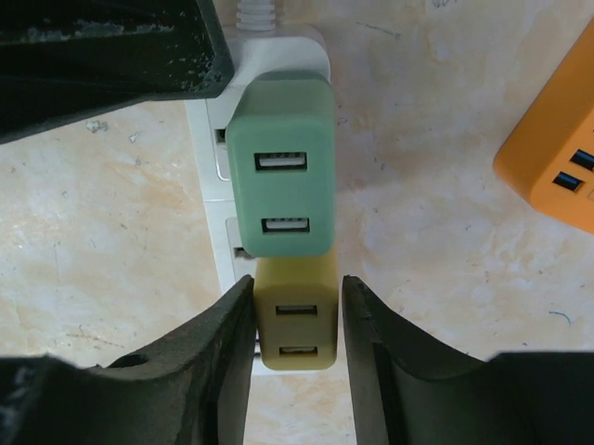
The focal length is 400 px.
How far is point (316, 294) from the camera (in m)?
0.119
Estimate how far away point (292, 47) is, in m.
0.123
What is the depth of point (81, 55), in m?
0.085
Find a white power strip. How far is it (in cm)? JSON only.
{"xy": [287, 48], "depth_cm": 12.3}
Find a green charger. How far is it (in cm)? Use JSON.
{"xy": [281, 127], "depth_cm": 9.1}
